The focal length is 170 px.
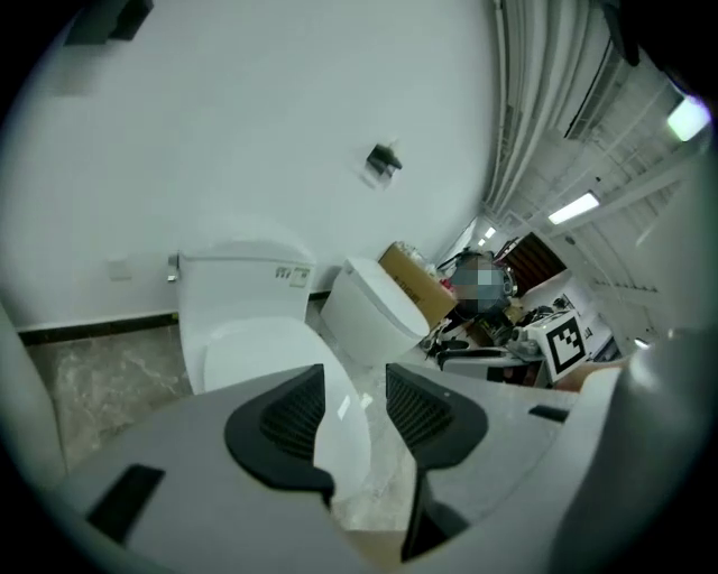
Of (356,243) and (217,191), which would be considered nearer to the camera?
(217,191)

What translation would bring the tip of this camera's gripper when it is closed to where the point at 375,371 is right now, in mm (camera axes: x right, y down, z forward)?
(112, 582, 1001)

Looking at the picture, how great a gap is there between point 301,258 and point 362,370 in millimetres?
910

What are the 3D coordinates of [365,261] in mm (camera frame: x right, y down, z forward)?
(49, -149, 1216)

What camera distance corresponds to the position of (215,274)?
319 mm

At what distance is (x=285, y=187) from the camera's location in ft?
1.922

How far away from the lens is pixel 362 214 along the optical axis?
102.9 centimetres

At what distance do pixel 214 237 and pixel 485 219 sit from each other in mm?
5872

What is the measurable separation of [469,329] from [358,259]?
11.346 ft

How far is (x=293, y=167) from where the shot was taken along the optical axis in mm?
546

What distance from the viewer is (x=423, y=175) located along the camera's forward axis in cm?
113.6

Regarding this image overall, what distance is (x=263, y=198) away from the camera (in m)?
0.555

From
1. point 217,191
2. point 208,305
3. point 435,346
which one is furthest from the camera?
point 435,346

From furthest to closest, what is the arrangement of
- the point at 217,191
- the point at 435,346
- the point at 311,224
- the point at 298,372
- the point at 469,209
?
the point at 469,209, the point at 435,346, the point at 311,224, the point at 217,191, the point at 298,372

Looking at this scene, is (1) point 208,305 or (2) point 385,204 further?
(2) point 385,204

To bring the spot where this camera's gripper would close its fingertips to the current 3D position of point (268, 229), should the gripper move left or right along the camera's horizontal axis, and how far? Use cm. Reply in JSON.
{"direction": "left", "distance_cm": 25.5}

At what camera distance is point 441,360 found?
20.5 centimetres

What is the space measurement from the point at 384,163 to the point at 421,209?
91.0cm

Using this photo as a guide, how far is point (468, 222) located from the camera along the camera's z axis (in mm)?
3752

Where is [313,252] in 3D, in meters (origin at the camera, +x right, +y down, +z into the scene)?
(-0.266, -0.175, 0.978)

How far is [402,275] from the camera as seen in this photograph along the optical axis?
5.159 feet

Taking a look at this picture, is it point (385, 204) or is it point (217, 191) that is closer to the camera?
point (217, 191)

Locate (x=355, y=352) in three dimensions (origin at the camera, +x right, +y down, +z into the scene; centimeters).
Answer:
(-2.2, 47.2, 107.9)

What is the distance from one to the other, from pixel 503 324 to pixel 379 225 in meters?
3.397

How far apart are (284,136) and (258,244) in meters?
0.408

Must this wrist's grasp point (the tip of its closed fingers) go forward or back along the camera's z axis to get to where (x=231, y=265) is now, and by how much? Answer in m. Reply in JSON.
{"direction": "forward", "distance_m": 0.231}

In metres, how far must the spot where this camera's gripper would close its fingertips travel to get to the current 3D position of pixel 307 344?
0.429
